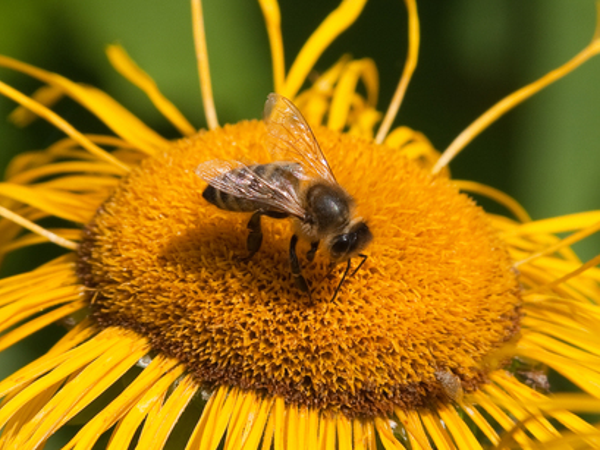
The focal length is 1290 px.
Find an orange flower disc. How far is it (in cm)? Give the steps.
Location: (286, 329)
Edge pixels: (84, 245), (520, 315)
Apparent span = sqrt((520 - 84)**2 + (315 - 245)**2) = 442 px
Actual span ~ 3.2 cm
Depth = focal length * actual span / apparent span = 1290 * 3.2 / 442 = 9.3 cm
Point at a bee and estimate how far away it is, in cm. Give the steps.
Location: (291, 192)
Edge pixels: (264, 109), (358, 268)
Apparent span = sqrt((358 - 264)**2 + (268 - 109)**2) = 185 px
Actual span ~ 1.3 cm
Depth = focal length * actual span / apparent span = 1290 * 1.3 / 185 = 9.1 cm
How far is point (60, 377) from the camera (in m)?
0.095
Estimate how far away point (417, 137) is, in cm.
12.6
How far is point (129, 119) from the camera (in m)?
0.122
